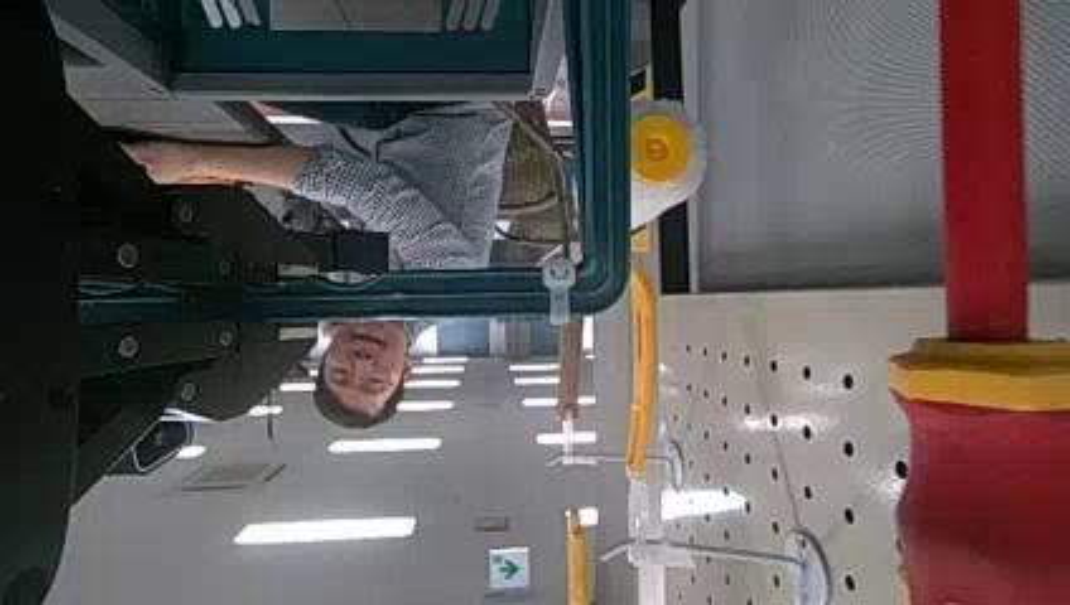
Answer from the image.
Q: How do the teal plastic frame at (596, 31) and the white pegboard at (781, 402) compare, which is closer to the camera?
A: the teal plastic frame
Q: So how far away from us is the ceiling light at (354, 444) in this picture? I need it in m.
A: 3.81 m
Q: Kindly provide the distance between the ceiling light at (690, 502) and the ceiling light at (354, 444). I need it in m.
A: 3.76 m
